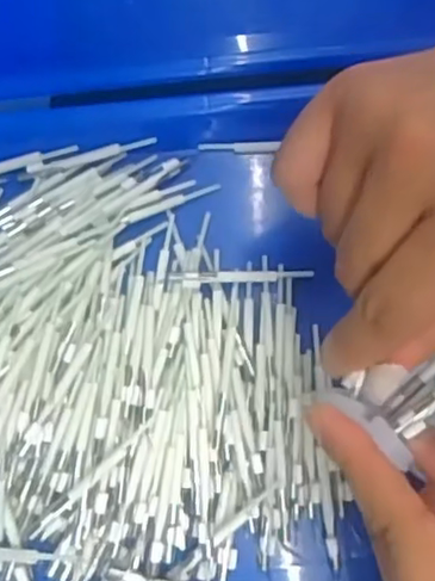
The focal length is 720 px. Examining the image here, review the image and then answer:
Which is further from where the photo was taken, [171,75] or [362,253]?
[171,75]

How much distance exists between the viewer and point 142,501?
324 mm

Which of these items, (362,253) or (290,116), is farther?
(290,116)

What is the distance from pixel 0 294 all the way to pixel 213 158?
0.398ft

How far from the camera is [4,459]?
0.318 meters

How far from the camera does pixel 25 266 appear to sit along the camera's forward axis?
1.065 feet

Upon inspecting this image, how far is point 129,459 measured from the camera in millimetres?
321

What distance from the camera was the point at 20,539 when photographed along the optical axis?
0.322 metres

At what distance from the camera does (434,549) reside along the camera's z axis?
0.740ft

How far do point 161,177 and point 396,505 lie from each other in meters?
0.186

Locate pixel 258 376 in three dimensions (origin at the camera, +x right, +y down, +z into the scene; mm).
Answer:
(19, 38, 339)

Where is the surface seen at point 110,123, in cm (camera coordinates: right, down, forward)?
(-5.2, -8.1, 34.3)

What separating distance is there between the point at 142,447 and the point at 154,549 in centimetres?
4.2

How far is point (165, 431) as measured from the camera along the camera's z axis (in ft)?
1.077

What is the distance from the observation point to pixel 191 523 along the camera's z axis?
33.3cm

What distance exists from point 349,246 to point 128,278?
138mm

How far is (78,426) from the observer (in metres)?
0.322

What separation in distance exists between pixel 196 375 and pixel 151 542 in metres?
0.072

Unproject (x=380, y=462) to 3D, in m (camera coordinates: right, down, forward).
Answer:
(0.053, 0.055, 0.243)

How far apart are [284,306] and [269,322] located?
0.010m
